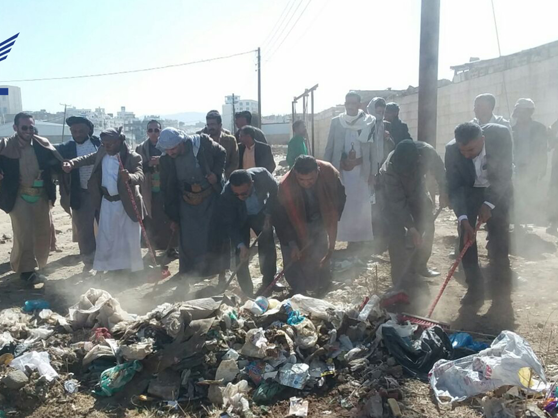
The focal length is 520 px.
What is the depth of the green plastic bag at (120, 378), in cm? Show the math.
Opposite edges: (95, 394), (137, 360)
Real span ≈ 35.1 cm
Apparent span = √((137 − 95)² + (394 − 360)²) = 54 px
Depth = focal length × real span / apparent span = 520 × 35.1 / 54 = 338.0 cm
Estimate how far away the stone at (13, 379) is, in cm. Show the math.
Opposite edges: (0, 379), (29, 379)
Real span ≈ 17.9 cm
Apparent span = 29 − 0 = 29 px
Depth = focal length × real span / apparent span = 520 × 17.9 / 29 = 321.0 cm
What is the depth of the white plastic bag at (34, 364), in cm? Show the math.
Opposite edges: (13, 359), (58, 376)
Real span ≈ 33.1 cm
Apparent span = √((58 − 13)² + (376 − 359)²) = 48 px
Depth = focal length × real span / apparent span = 520 × 33.1 / 48 = 358.6 cm
